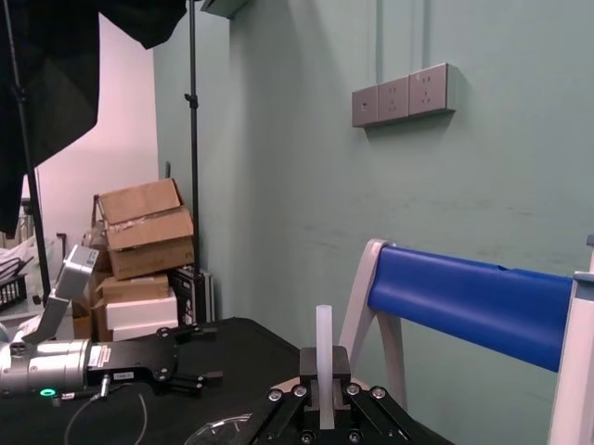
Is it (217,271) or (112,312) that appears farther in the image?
(217,271)

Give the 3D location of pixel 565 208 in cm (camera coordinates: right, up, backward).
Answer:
(42.5, 3.3, -58.1)

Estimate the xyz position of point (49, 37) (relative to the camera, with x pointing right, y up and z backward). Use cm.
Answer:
(-73.4, 56.0, -106.0)

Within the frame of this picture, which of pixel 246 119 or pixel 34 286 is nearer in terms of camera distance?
pixel 34 286

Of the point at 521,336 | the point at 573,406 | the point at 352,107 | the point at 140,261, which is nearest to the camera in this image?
the point at 573,406

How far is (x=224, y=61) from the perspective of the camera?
1551mm

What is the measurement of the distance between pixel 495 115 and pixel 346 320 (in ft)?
1.648

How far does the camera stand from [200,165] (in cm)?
185.8

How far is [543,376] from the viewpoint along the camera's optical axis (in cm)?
63.2

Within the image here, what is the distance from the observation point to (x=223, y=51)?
5.094 ft

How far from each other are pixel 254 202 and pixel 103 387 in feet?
3.480

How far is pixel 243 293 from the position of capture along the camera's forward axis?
5.085ft

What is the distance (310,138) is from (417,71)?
16.49 inches

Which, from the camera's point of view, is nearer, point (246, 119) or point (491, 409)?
point (491, 409)

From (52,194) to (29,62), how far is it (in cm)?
139.3

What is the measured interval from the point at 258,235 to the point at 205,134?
26.57 inches

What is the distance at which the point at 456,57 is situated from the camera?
2.340 ft

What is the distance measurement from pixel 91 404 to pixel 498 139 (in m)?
0.809

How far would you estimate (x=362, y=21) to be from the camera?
90.2 cm

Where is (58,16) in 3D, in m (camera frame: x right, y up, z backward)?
(-0.703, 0.616, -1.050)

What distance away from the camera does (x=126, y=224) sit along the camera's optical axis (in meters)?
1.689

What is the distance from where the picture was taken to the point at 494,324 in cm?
29.5

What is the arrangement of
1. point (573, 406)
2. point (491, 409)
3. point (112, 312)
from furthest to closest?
point (112, 312)
point (491, 409)
point (573, 406)
